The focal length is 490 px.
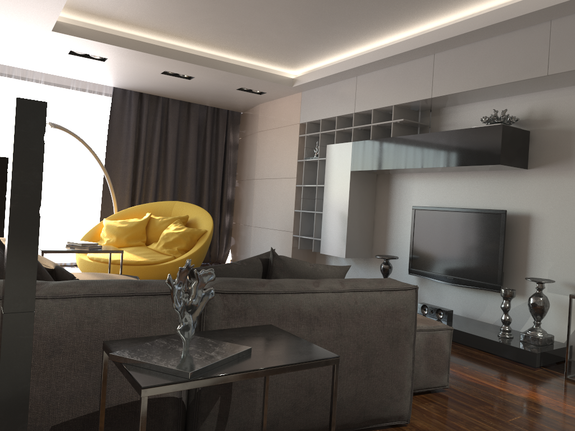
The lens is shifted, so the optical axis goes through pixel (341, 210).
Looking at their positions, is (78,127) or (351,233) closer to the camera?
(351,233)

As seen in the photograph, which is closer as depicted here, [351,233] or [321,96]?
[351,233]

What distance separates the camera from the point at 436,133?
14.6 feet

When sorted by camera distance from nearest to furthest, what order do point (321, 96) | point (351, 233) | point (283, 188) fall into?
point (351, 233) < point (321, 96) < point (283, 188)

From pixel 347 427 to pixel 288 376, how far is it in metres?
0.43

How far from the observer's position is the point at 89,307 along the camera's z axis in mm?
1746

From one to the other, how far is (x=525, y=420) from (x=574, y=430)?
0.23 m

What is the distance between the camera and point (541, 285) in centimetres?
373

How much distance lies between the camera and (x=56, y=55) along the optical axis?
5342 mm

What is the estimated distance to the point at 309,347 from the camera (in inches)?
64.3

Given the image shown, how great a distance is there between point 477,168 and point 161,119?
5.06 m

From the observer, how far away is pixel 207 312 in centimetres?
194

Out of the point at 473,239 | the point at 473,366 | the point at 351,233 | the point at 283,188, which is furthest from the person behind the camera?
the point at 283,188

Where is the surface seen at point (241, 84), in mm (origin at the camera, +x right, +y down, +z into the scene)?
(-1247, -1565, 6126)

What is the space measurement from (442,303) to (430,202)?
998mm

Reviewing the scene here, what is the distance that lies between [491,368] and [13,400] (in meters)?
2.87

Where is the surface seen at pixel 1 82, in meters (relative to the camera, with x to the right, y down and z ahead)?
(-4.34, -1.63, 6.30)

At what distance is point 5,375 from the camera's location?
133 cm

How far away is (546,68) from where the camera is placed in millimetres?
3610

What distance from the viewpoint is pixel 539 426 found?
2.48m

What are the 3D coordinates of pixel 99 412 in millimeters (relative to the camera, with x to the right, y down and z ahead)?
(-760, 634, 1549)

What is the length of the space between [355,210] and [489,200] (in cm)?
160

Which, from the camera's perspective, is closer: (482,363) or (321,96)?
(482,363)
